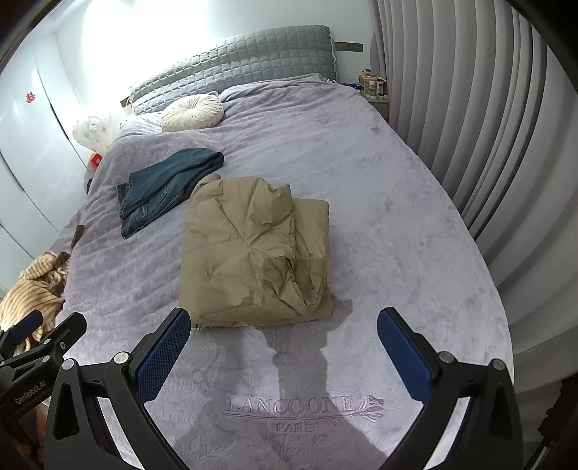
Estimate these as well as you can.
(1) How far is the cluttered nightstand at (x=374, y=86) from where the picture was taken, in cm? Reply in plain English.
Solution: The camera is separated from the cluttered nightstand at (x=374, y=86) by 120.1 cm.
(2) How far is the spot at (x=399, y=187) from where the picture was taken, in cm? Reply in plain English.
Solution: The camera is separated from the spot at (x=399, y=187) by 54.6 cm.
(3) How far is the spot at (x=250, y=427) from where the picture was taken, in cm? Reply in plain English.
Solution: The camera is separated from the spot at (x=250, y=427) by 27.3 cm.
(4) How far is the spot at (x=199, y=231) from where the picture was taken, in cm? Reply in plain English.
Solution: The camera is separated from the spot at (x=199, y=231) by 41.9 cm.
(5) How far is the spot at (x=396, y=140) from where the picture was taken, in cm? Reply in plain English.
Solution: The camera is separated from the spot at (x=396, y=140) by 66.6 cm.
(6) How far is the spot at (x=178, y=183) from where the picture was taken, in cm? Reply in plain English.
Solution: The camera is separated from the spot at (x=178, y=183) by 65.0 cm.
